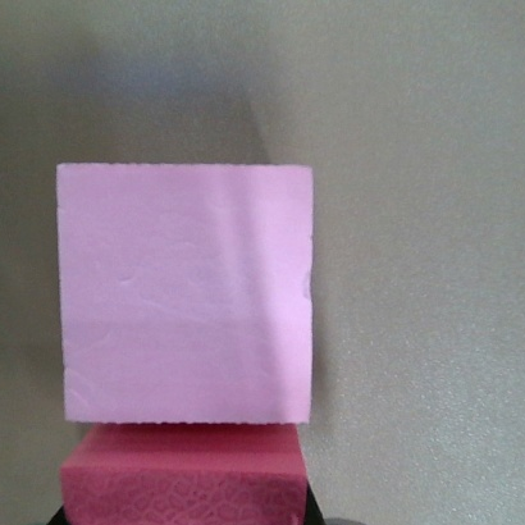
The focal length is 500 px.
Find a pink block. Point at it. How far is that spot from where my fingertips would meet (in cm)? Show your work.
Where the fingertips would meet: pixel (195, 489), depth: about 16.4 cm
Pink block: pixel (187, 512), depth: about 11.9 cm
Ahead = object depth - fingertip depth = 11.9 - 16.4 = -4.5 cm
Right of the fingertips: about 0.1 cm
Down from the fingertips: about -1.1 cm
Distance = sqrt(ahead^2 + right^2 + down^2) = sqrt((-4.5)^2 + 0.1^2 + (-1.1)^2) = 4.6 cm
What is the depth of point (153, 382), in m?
0.12
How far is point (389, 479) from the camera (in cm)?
17.4
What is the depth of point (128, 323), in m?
0.12
